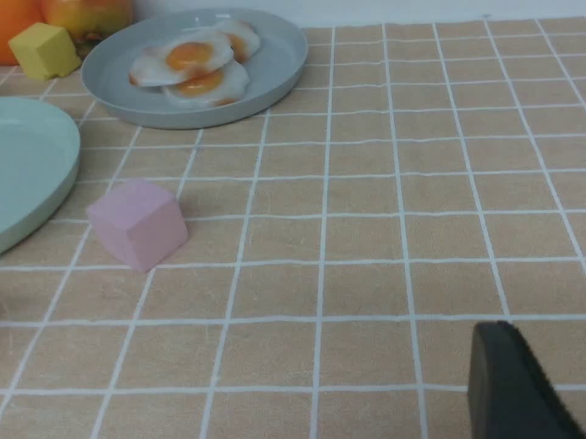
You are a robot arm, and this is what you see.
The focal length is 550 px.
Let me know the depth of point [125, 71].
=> 19.3 inches.
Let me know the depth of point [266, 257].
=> 12.7 inches.
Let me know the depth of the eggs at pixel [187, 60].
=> 17.8 inches.
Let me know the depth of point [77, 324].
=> 11.7 inches.
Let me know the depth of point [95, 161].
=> 16.1 inches.
